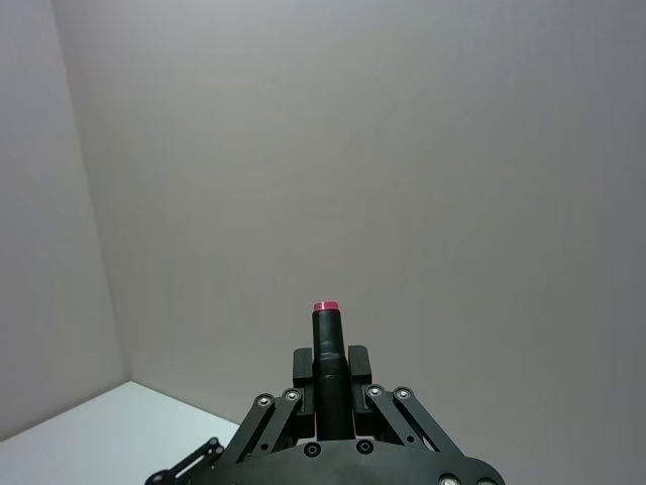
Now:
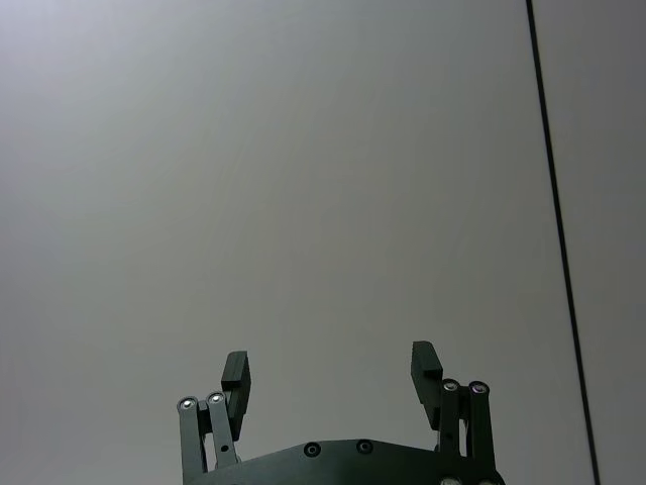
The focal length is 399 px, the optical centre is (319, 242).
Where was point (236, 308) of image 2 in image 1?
[415, 248]
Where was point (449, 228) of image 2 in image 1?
out of view
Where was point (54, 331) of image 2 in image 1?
[209, 253]
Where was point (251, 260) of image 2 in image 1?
[444, 194]
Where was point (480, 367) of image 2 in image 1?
out of view
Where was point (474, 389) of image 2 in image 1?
on the gripper
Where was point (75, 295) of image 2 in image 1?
[233, 220]
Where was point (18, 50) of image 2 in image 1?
out of view
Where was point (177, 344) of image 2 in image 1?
[337, 279]
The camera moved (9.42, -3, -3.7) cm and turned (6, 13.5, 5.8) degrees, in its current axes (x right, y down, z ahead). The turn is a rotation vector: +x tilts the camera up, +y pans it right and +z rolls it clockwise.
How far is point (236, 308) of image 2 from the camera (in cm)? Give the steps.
In image 1: (415, 248)
Lens distortion: small
Without the rotation = (415, 248) rotated by (-6, -13.5, -5.8) degrees = (322, 285)
Disparity in x = 322 - 236 = 86 px
Pixels from centre = 322 - 319 = 3 px
Depth = (focal length * move right - pixels from centre * move ahead) / disparity = (399 * 9.42 - 3 * (-3.7)) / 86 = (3758.58 - (-11.1)) / 86 = 3769.68 / 86 = 43.8 cm
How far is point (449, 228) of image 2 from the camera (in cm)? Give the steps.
In image 1: out of view, so can't triangulate
Estimated depth ≈ 34.0 cm
